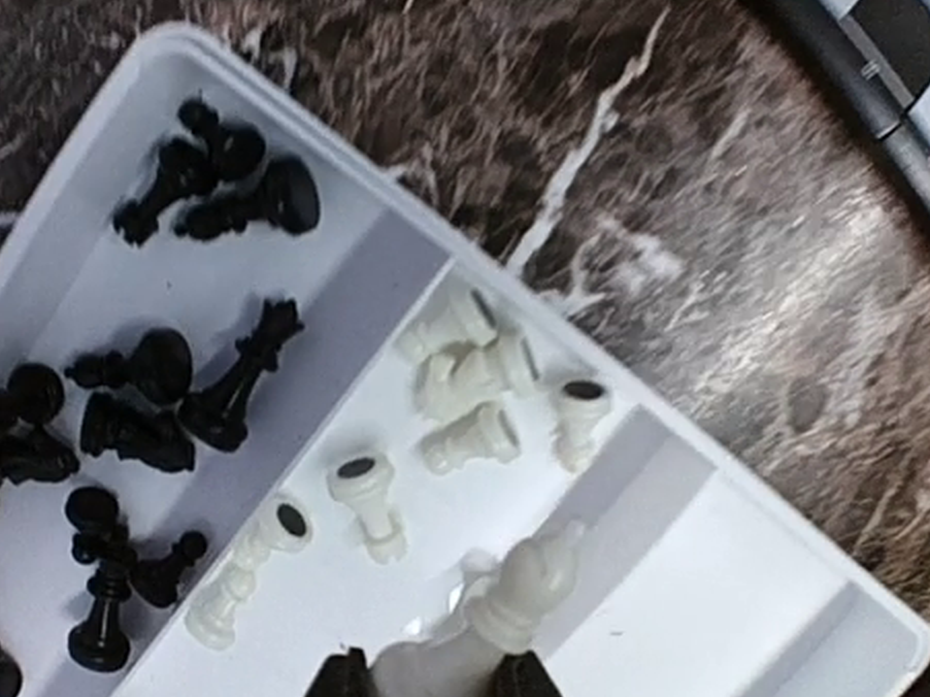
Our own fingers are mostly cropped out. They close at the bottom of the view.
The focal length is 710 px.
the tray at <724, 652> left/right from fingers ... 4in right
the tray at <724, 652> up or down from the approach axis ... down
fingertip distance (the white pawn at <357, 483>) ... 4in
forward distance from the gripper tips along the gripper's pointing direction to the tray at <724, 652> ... 3in
